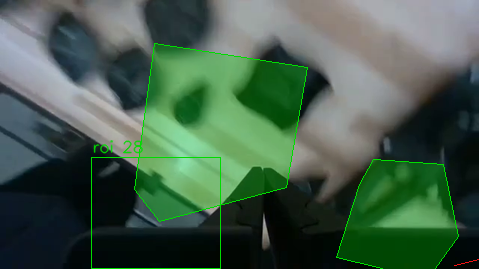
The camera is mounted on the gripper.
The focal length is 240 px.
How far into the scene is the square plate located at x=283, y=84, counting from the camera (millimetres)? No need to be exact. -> 301 millimetres or so.
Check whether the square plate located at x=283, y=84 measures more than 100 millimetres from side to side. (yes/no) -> no
